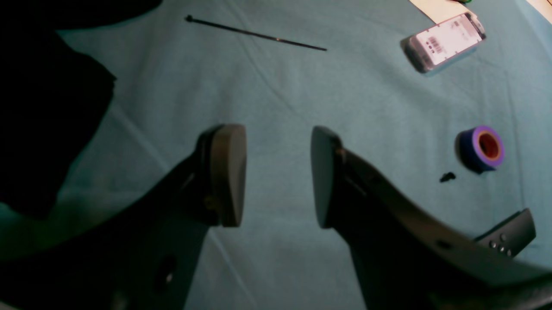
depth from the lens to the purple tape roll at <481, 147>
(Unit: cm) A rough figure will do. 29 centimeters.
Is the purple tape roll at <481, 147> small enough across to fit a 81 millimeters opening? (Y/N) Y.
